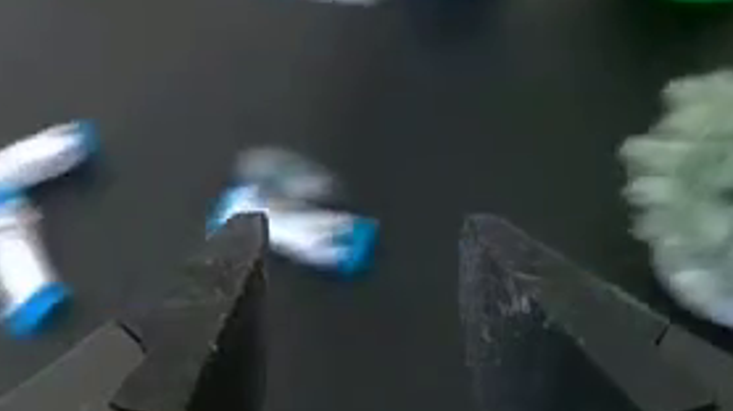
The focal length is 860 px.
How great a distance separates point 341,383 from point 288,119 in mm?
189

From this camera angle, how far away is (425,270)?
0.552 m

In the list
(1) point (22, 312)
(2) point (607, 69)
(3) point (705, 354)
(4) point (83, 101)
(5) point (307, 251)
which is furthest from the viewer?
(2) point (607, 69)

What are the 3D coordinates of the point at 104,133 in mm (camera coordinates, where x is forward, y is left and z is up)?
(575, 181, 50)

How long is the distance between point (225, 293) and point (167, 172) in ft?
1.642

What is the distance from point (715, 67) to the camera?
0.667 m

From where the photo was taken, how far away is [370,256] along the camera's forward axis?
55.2 cm

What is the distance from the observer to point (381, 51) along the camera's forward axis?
63.9 centimetres

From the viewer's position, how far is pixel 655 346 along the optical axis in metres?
0.075

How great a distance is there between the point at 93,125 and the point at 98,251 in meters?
0.099

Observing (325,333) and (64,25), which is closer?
(325,333)

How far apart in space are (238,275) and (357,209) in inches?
19.03

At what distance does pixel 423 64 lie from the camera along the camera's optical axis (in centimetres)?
63.6

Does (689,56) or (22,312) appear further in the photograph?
(689,56)

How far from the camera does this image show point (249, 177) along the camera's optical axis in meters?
0.569

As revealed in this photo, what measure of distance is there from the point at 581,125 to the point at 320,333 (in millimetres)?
248

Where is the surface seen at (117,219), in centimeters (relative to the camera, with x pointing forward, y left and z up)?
(54.4, 16.1, -0.9)

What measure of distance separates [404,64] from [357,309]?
0.199 metres

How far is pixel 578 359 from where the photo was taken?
0.076 metres

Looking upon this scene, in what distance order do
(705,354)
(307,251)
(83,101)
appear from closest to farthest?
(705,354)
(307,251)
(83,101)

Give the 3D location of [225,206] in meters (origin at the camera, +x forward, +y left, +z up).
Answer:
(0.556, 0.093, 0.000)

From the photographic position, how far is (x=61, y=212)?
0.541 meters

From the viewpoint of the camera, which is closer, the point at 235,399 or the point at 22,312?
the point at 235,399
